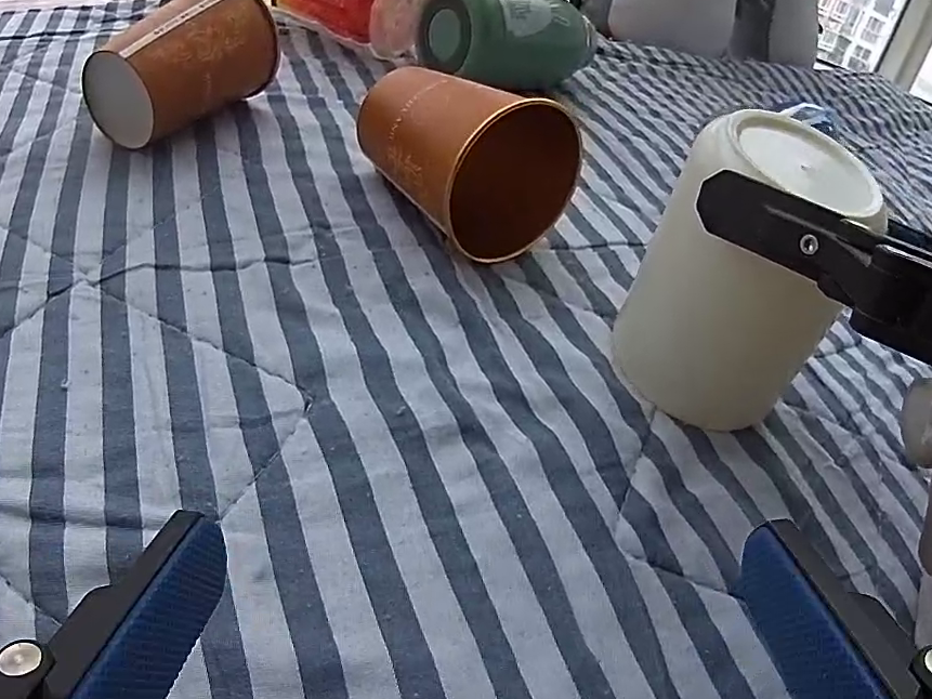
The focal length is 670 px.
### In a photo editor, should I drag the green flask right or left to bring it horizontally closer to the white cup at x=719, y=327?
right

### To bring the white cup at x=719, y=327 toward the green flask, should the gripper drag it rightward in the image?
no

### A rangefinder aimed at the white cup at x=719, y=327 accidentally measured the green flask instead. Is the resulting reading for the white cup at x=719, y=327 too high or too low?
too high

